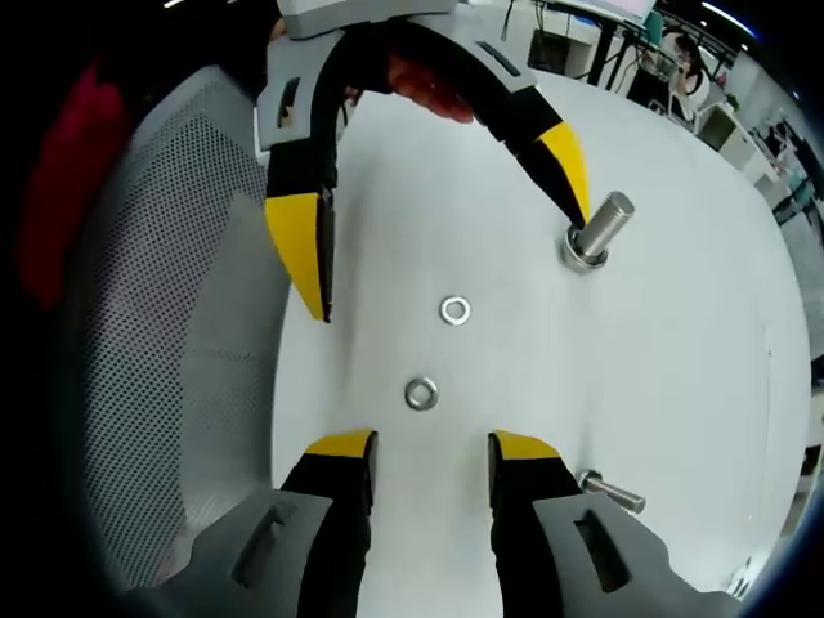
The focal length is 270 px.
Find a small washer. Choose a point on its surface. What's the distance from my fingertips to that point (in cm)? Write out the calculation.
Where the fingertips would meet: pixel (430, 440), depth ~ 12.5 cm
Small washer: pixel (421, 383), depth ~ 15.7 cm
Ahead = object depth - fingertip depth = 15.7 - 12.5 = 3.2 cm
Right of the fingertips ~ -0.4 cm
Down from the fingertips ~ -2.2 cm
Distance = sqrt(ahead**2 + right**2 + down**2) = sqrt(3.2**2 + (-0.4)**2 + (-2.2)**2) = 3.9 cm
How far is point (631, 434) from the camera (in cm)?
13.5
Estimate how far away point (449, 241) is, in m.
0.185
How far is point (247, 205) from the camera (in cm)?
17.7
